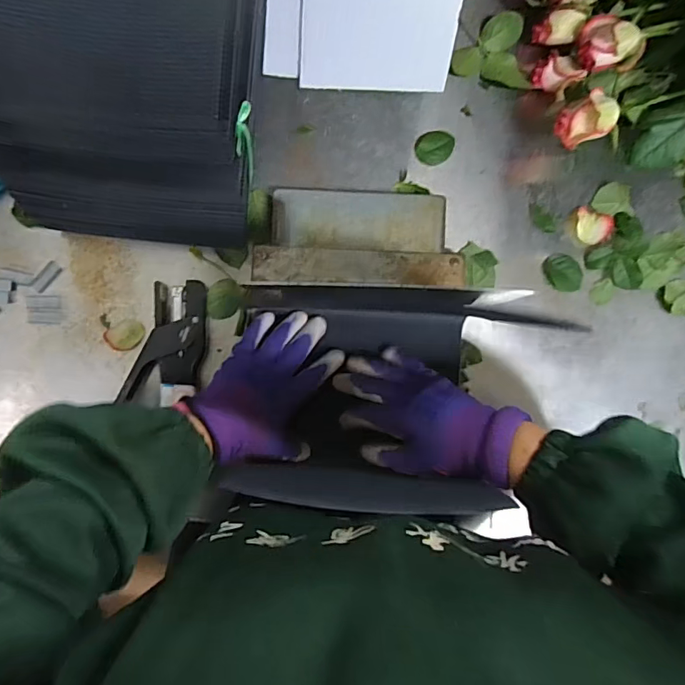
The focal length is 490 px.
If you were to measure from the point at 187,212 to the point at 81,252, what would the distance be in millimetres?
142

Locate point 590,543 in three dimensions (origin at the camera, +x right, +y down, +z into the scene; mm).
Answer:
(162, 133, 350)

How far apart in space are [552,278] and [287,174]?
307mm

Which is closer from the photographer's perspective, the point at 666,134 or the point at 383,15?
the point at 383,15

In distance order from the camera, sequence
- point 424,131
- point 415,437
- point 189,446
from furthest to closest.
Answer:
1. point 424,131
2. point 415,437
3. point 189,446

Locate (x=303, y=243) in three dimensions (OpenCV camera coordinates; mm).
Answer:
(-43, -103, 503)

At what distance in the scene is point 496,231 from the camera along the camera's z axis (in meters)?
0.559

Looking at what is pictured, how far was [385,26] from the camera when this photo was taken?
1.624 feet

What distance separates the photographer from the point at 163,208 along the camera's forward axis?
17.16 inches

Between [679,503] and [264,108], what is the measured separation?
0.494 meters

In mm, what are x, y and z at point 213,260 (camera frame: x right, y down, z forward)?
(-141, -89, 514)

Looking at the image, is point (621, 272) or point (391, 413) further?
point (621, 272)

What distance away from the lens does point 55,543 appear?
274mm

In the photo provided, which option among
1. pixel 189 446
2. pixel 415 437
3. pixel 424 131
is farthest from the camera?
pixel 424 131

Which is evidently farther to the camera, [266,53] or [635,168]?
[635,168]

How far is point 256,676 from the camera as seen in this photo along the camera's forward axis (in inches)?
6.85

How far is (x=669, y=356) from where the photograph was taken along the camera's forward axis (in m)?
0.577

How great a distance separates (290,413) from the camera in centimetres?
45.9

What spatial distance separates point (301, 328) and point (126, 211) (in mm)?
198

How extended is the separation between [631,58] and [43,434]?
62.0cm

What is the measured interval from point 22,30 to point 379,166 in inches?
13.55

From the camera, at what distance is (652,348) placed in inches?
22.76

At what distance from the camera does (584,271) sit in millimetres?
563
